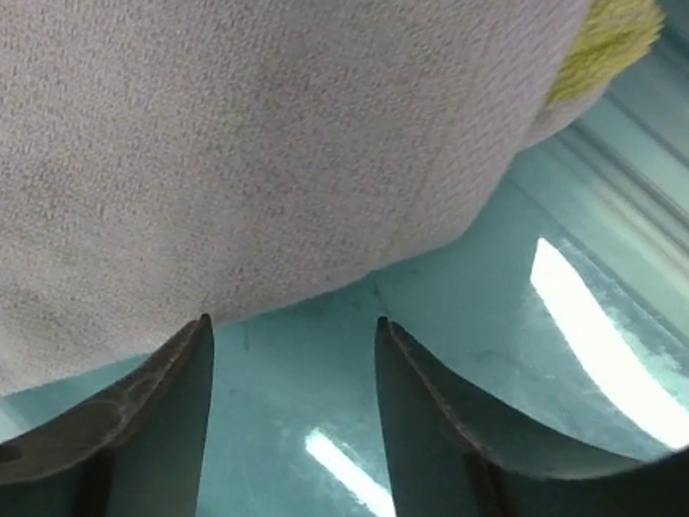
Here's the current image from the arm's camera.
The 3D distance between point (x=421, y=413) and point (x=610, y=16) comes to 8.3 centimeters.
The depth at point (x=604, y=425) is 15.6 centimeters.
From where the picture was taken, point (x=564, y=335) is about 15.5 centimeters away.
The z-distance from the camera to point (x=421, y=413) is 9.7 centimeters.
Point (x=477, y=24) is at a depth of 12.3 centimeters.
Of point (x=178, y=435) and point (x=35, y=53), the one farther from the camera is point (x=35, y=53).
Point (x=610, y=16) sits 12.0 centimeters from the camera.
